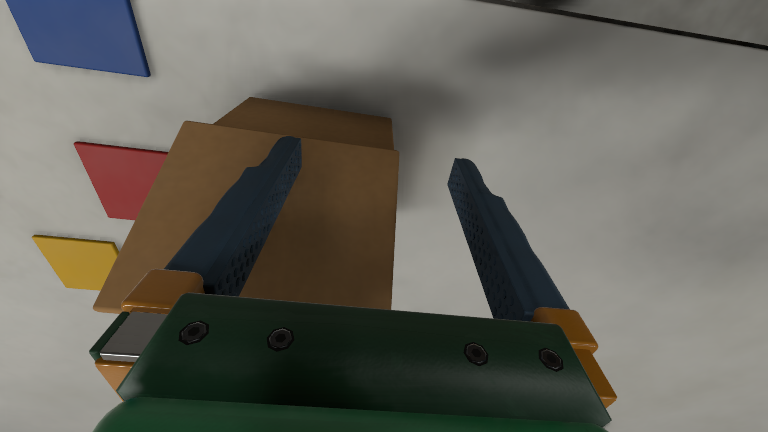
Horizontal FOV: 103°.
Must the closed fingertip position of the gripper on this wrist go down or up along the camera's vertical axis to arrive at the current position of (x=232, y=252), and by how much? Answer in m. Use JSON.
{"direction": "down", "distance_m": 0.040}

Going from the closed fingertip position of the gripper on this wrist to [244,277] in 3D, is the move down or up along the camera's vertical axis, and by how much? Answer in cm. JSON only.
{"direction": "down", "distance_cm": 4.8}

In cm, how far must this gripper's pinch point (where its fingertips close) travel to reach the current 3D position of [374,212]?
2.8

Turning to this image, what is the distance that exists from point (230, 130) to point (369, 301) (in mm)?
129

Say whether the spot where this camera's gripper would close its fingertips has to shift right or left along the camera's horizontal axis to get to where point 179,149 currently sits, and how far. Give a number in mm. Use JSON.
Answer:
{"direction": "left", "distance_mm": 111}

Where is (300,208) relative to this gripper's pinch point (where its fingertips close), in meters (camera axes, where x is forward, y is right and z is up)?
(-0.001, -0.042, -0.025)

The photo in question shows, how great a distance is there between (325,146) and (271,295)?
0.092 meters

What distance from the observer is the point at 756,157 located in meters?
0.311

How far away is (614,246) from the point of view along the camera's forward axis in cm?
38.0

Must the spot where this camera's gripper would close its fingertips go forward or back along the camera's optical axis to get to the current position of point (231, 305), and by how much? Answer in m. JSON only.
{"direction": "back", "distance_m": 0.106}

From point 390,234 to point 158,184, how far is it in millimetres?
124

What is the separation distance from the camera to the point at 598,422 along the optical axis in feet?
0.171

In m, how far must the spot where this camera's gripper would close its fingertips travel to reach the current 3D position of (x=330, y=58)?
0.144

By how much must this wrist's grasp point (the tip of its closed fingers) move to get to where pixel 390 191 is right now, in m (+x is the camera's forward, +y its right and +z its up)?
(0.011, 0.007, -0.015)

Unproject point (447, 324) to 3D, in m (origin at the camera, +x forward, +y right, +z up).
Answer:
(0.063, 0.013, -0.023)

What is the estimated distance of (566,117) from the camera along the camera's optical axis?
0.940 ft

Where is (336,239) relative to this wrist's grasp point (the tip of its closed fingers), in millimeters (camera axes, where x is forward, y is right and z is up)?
(-7, -21, -41)

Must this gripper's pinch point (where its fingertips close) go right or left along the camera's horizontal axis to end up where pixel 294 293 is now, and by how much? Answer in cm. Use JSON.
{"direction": "left", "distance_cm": 3.9}

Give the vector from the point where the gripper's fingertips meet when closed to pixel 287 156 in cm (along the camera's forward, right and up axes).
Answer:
(-2.8, -4.0, -0.2)

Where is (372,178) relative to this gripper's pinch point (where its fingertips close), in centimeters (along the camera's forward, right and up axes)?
(1.4, -0.3, -0.7)
